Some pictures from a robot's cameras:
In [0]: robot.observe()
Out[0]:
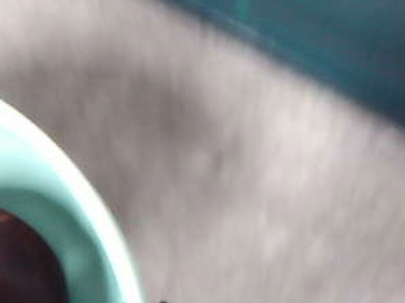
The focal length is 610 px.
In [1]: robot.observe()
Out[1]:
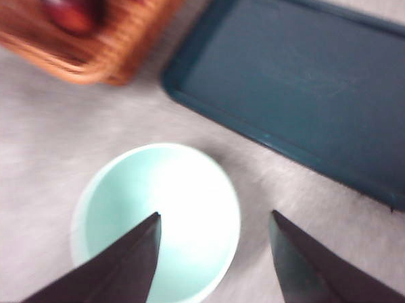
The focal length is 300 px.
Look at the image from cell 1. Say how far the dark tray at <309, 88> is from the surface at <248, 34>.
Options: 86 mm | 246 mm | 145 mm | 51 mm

86 mm

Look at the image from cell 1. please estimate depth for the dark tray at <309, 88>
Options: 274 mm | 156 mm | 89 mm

274 mm

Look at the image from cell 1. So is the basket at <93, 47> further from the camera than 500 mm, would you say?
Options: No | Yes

No

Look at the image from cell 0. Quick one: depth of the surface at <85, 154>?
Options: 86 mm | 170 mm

170 mm

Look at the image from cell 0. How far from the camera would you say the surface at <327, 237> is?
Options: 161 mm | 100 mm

161 mm

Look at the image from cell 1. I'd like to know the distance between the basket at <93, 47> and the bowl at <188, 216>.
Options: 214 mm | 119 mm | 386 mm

214 mm

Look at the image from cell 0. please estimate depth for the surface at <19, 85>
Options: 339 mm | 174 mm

174 mm

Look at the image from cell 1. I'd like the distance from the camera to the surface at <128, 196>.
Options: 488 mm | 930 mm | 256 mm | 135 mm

256 mm

